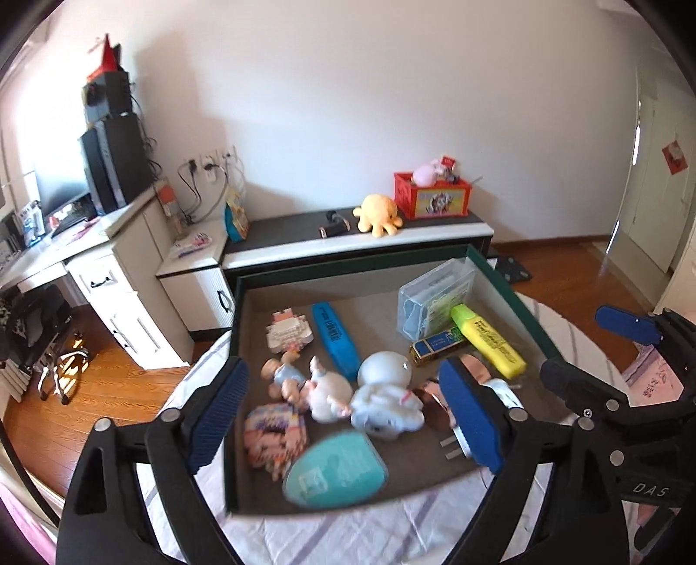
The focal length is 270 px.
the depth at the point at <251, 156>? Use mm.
1060 mm
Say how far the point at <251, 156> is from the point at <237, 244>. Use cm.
40.5 cm
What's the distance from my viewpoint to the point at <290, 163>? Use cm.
111.8 cm
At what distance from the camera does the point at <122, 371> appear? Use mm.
1012 mm
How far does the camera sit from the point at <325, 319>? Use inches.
11.1 in
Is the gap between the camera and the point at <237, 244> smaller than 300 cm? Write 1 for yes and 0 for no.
1
